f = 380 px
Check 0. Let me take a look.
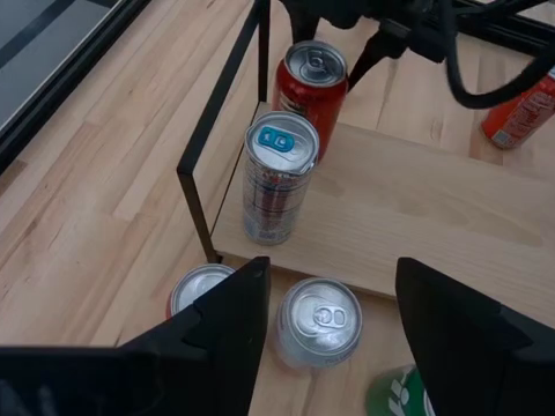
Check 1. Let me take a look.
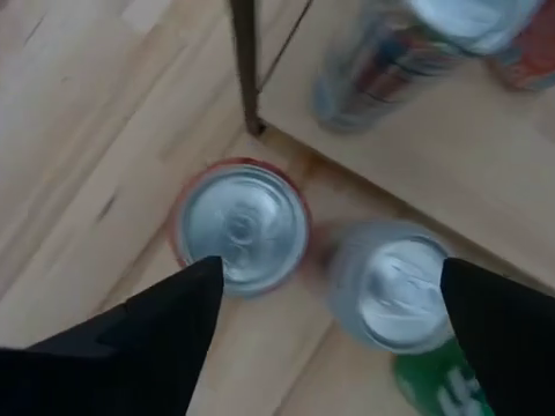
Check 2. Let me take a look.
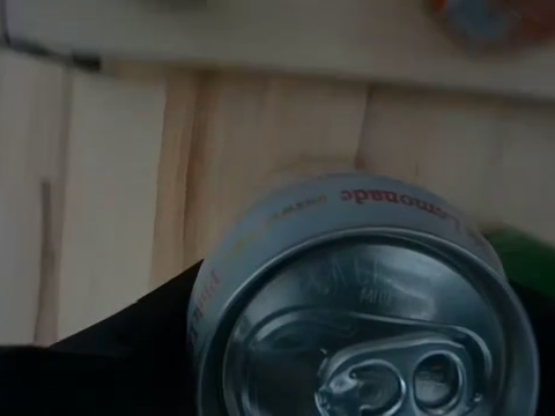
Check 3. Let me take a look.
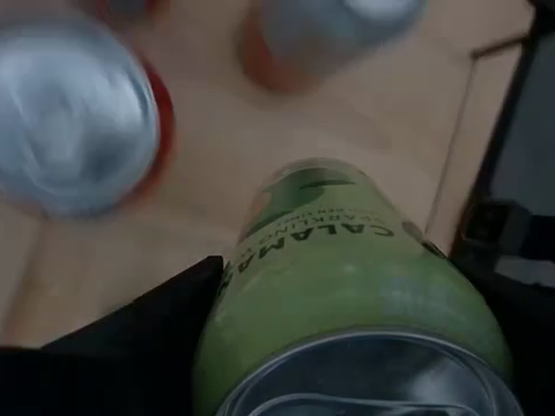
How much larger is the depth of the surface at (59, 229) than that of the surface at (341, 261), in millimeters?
By about 191 millimetres.
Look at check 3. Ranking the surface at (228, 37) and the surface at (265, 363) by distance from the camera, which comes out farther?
The surface at (228, 37) is the more distant one.
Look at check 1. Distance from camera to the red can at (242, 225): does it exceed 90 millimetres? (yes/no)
yes
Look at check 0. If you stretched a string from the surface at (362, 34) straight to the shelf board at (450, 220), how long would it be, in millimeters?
Around 366 millimetres.
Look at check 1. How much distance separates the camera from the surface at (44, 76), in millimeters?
It's 273 millimetres away.
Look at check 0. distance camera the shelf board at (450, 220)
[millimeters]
Looks like 403 millimetres.
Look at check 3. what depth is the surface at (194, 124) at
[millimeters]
242 millimetres, roughly.
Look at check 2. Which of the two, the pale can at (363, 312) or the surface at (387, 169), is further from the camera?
The surface at (387, 169), I'd say.
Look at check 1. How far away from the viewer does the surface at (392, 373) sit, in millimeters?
That's 286 millimetres.
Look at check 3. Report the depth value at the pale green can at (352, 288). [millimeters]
I'd say 68 millimetres.
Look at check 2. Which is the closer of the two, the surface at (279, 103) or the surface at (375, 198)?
I'd say the surface at (375, 198).
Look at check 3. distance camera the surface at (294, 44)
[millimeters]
177 millimetres.
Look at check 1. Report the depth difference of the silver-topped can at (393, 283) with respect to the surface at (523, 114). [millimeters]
-91 millimetres.
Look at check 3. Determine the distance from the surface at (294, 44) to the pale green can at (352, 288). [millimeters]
It's about 143 millimetres.
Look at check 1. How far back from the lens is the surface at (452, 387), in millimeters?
I'd say 207 millimetres.
